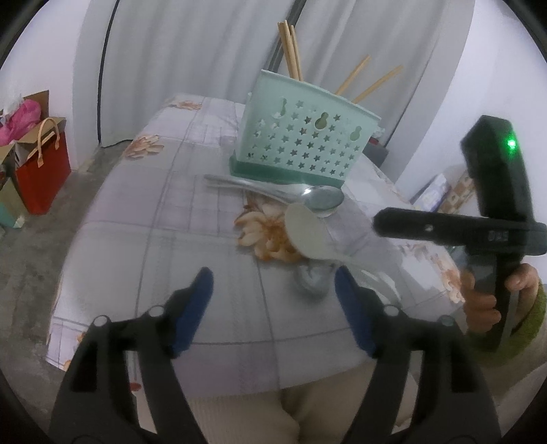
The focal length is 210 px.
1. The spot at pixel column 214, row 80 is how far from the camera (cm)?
90.7 centimeters
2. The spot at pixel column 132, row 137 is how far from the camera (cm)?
100.9 centimeters
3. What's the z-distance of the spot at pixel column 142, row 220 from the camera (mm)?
168 millimeters
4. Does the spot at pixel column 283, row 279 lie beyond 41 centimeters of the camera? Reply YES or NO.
NO
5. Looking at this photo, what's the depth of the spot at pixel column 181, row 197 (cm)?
20.8 centimeters
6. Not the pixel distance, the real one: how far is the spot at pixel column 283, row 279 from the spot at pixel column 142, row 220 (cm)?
14.0 centimeters
